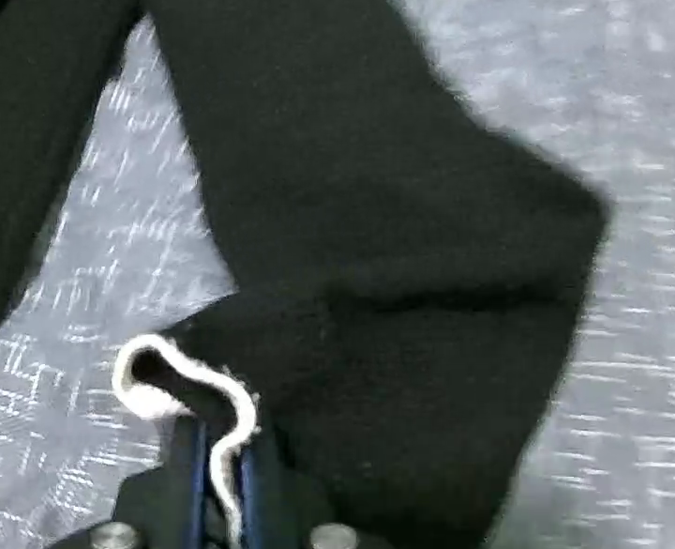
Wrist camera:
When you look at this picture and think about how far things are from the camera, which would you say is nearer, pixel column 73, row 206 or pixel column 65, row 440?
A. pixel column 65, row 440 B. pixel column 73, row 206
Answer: A. pixel column 65, row 440
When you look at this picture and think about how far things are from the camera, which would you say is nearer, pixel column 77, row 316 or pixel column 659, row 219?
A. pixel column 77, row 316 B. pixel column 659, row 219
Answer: A. pixel column 77, row 316
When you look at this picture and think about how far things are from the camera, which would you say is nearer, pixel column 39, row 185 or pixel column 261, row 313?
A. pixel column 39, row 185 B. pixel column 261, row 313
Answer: B. pixel column 261, row 313
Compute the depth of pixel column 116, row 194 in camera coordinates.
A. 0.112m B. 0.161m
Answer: B. 0.161m
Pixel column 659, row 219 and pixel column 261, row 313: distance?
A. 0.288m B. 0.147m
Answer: B. 0.147m
